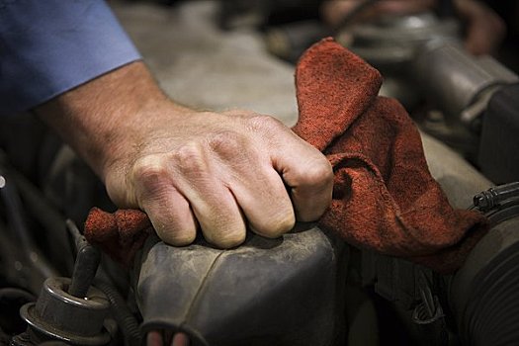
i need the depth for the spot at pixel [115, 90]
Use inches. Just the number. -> 26.0
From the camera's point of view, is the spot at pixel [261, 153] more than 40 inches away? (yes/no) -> no
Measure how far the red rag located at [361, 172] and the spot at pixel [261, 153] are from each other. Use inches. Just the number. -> 2.2
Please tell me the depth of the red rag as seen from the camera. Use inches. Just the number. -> 22.2
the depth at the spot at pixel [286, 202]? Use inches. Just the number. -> 21.3
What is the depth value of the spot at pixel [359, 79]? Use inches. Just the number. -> 23.5
